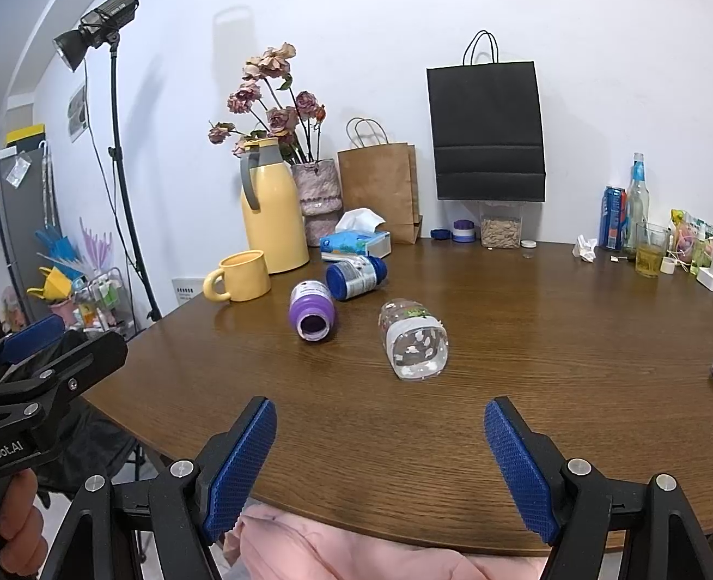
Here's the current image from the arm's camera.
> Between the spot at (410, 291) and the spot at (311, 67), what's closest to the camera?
the spot at (410, 291)
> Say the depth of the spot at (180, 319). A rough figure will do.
60 cm
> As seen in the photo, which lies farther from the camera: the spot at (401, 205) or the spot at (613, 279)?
the spot at (401, 205)
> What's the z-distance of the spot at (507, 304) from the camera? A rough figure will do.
49 cm
